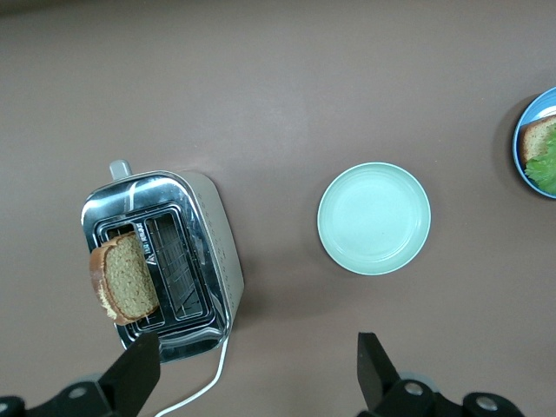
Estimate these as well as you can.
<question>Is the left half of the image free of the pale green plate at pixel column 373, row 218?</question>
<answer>yes</answer>
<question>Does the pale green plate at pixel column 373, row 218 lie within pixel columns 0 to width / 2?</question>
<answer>no</answer>
